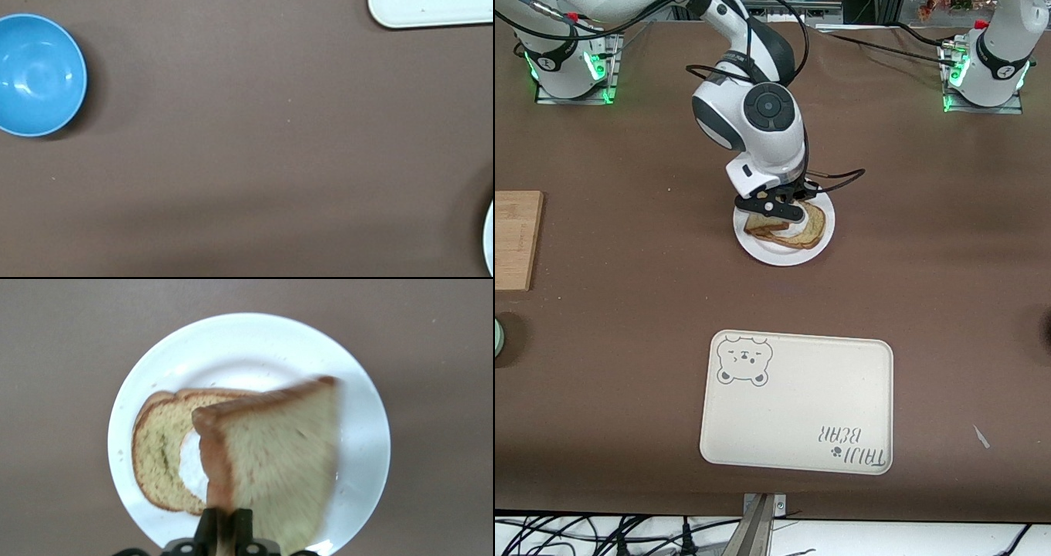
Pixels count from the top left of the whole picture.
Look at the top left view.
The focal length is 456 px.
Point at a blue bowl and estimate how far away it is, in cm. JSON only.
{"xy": [27, 73], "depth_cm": 54.5}
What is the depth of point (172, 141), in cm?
56.6
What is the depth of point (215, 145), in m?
0.56
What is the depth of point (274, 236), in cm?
58.2
